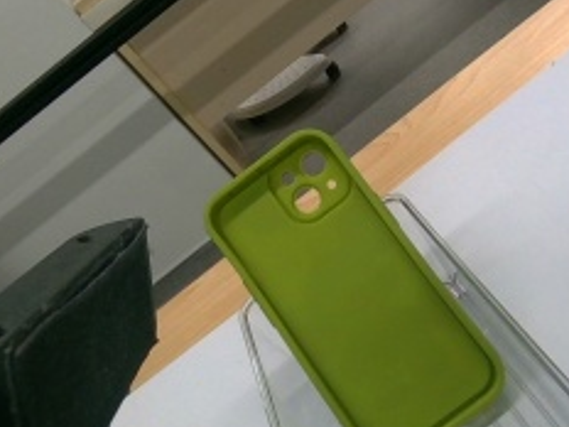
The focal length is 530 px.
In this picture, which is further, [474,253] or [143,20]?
[143,20]

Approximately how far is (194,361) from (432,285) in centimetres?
20.3

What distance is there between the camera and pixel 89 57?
95.5 centimetres

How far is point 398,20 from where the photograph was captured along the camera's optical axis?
194.8cm

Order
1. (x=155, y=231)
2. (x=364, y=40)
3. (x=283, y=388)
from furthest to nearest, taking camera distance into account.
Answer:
1. (x=364, y=40)
2. (x=155, y=231)
3. (x=283, y=388)

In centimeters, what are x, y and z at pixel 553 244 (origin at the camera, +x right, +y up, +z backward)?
(14.4, -1.6, -27.2)

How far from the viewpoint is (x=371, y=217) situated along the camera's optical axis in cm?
25.5

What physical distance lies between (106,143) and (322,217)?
3.898 ft

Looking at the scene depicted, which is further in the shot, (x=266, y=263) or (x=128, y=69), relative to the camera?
(x=128, y=69)

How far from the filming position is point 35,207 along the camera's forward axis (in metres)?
1.371

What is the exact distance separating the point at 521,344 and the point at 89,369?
0.226 m

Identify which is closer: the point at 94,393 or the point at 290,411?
the point at 94,393

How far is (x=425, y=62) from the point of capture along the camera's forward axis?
1683 mm

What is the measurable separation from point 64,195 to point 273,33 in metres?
0.665

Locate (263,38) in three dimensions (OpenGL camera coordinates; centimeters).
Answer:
(-5.0, 45.2, -137.3)

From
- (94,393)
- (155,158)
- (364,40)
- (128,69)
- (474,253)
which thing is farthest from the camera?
(364,40)

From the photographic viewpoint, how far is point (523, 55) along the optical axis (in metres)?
0.421

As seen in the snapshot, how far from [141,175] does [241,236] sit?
1194mm

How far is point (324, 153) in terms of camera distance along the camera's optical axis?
0.872 ft

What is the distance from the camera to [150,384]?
394 millimetres

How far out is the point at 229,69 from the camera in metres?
1.388

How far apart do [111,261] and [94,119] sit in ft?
4.326

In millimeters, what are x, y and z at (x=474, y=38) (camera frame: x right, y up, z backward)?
(595, 548, -1604)
